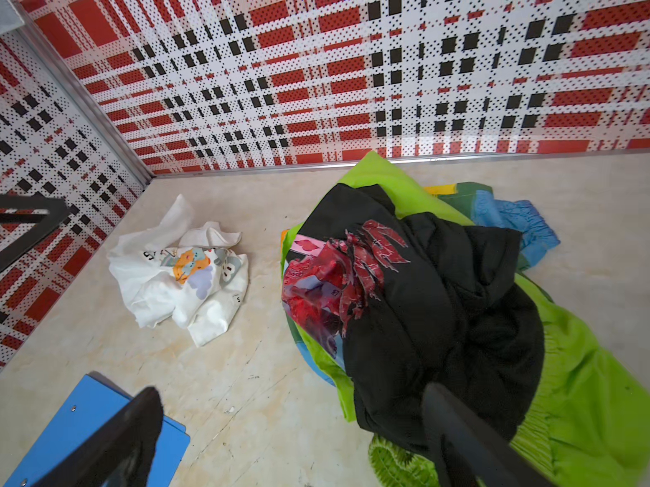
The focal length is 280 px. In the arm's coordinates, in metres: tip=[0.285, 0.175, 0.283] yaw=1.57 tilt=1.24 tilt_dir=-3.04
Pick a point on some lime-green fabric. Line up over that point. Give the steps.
Lime-green fabric: pixel (587, 430)
Spot straight below the gripper: (366, 486)
Offset right in the picture ≈ 0.194 m
Offset up in the picture ≈ 0.026 m
Picture right, in the arm's axes = (cos(yaw), sin(yaw)) = (cos(1.57), sin(1.57)) = (0.001, 1.000)
Picture up, in the arm's axes = (-sin(yaw), cos(yaw)) = (-1.000, 0.001)
Move = offset right × picture right + offset up × picture up = 0.194 × (0.001, 1.000) + 0.026 × (-1.000, 0.001) = (-0.026, 0.194) m
Goal = tip + move = (0.285, 0.175) + (-0.026, 0.194) = (0.259, 0.369) m
Length of the move = √((-0.026)² + 0.194²) = 0.196 m
Lined up to begin with (within 0.02 m)? 0.196 ≥ 0.02, so no
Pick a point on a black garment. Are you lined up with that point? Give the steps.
Black garment: pixel (450, 327)
Spot straight below the gripper: (366, 486)
Offset right in the picture ≈ 0.093 m
Offset up in the picture ≈ 0.079 m
Picture right, in the arm's axes = (cos(yaw), sin(yaw)) = (cos(1.57), sin(1.57)) = (0.001, 1.000)
Picture up, in the arm's axes = (-sin(yaw), cos(yaw)) = (-1.000, 0.001)
Move = offset right × picture right + offset up × picture up = 0.093 × (0.001, 1.000) + 0.079 × (-1.000, 0.001) = (-0.079, 0.093) m
Goal = tip + move = (0.285, 0.175) + (-0.079, 0.093) = (0.206, 0.268) m
Length of the move = √((-0.079)² + 0.093²) = 0.122 m
Lined up (within 0.02 m)? 0.122 ≥ 0.02, so no
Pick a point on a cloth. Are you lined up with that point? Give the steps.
Cloth: pixel (186, 282)
Spot straight below the gripper: (366, 486)
Offset right in the picture ≈ -0.216 m
Offset up in the picture ≈ 0.220 m
Picture right, in the arm's axes = (cos(yaw), sin(yaw)) = (cos(1.57), sin(1.57)) = (0.001, 1.000)
Picture up, in the arm's axes = (-sin(yaw), cos(yaw)) = (-1.000, 0.001)
Move = offset right × picture right + offset up × picture up = -0.216 × (0.001, 1.000) + 0.220 × (-1.000, 0.001) = (-0.220, -0.216) m
Goal = tip + move = (0.285, 0.175) + (-0.220, -0.216) = (0.065, -0.041) m
Length of the move = √((-0.220)² + (-0.216)²) = 0.308 m
Lined up (within 0.02 m)? 0.308 ≥ 0.02, so no
